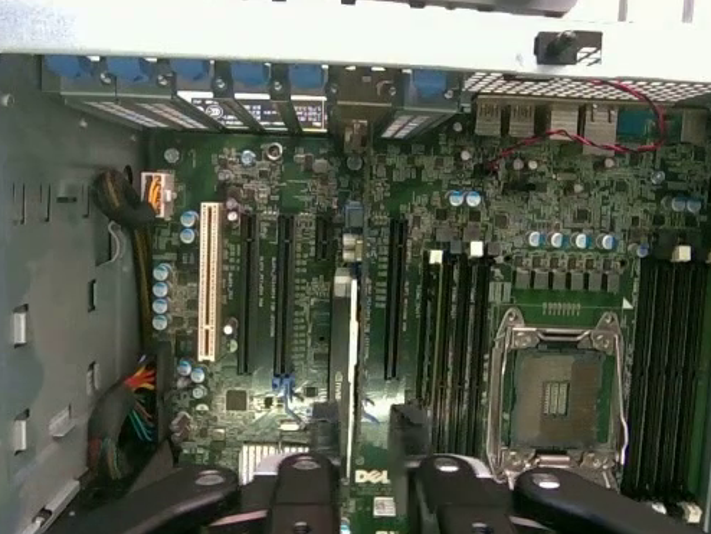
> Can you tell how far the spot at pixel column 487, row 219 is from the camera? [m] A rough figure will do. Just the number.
0.32
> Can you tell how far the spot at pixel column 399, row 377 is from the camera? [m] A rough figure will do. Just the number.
0.32
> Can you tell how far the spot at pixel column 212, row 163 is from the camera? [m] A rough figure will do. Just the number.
0.31
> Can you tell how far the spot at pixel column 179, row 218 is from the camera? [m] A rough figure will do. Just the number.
0.31
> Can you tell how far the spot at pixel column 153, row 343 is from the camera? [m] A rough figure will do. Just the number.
0.31
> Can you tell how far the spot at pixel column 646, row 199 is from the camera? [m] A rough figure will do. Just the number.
0.32
